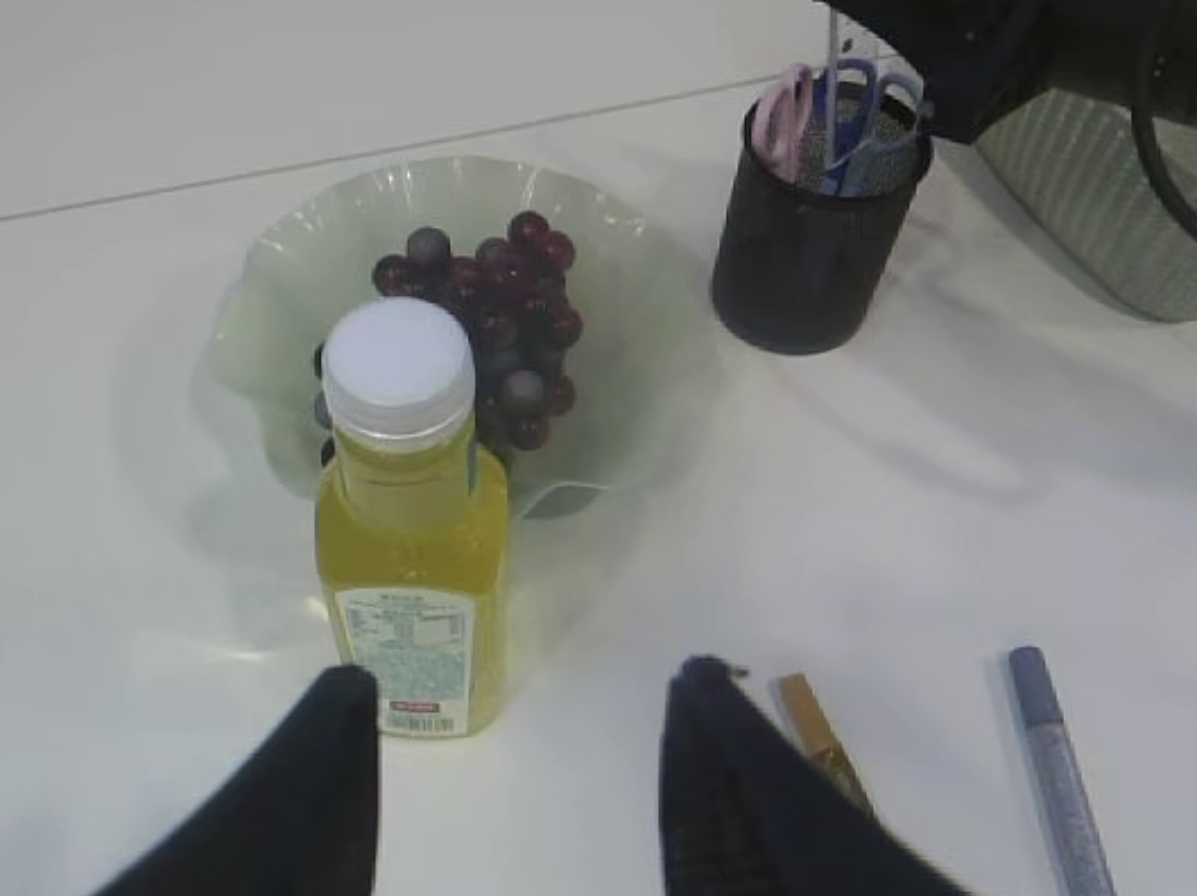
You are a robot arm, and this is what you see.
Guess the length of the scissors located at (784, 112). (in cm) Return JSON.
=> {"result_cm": 5.0}
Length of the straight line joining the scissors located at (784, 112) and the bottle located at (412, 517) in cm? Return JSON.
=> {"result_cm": 30.5}
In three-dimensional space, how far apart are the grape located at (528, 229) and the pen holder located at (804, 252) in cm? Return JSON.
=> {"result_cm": 13.1}
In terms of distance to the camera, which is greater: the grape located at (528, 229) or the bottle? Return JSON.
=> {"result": "grape"}
